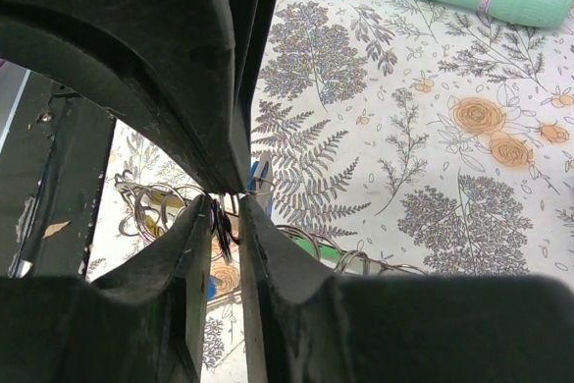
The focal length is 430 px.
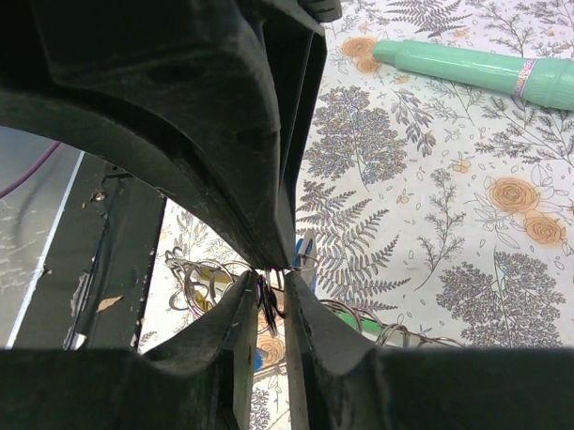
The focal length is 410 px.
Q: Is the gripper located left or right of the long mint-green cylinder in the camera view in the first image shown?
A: Left
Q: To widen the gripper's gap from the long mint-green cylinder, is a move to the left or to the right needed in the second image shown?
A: Left
